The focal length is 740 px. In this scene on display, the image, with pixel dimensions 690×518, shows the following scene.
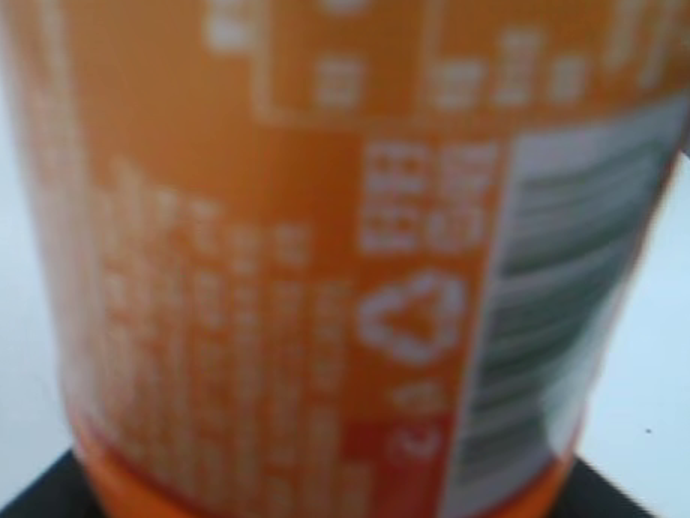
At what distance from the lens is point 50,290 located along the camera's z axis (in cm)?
25.9

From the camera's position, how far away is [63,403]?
214 mm

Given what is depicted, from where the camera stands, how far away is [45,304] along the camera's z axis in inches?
10.04

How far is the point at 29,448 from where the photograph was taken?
0.209m

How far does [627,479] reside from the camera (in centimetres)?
21.5

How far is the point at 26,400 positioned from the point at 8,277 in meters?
0.065

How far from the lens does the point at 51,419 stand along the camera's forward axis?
218 mm

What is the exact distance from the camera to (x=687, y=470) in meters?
0.218

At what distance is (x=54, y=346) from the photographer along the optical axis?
238 mm

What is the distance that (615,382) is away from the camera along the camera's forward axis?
244 mm

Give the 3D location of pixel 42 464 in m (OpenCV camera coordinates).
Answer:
(-0.085, 0.058, 0.205)

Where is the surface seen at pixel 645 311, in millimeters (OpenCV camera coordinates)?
(106, 18, 272)

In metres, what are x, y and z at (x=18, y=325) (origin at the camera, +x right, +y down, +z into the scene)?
(-0.112, 0.023, 0.249)
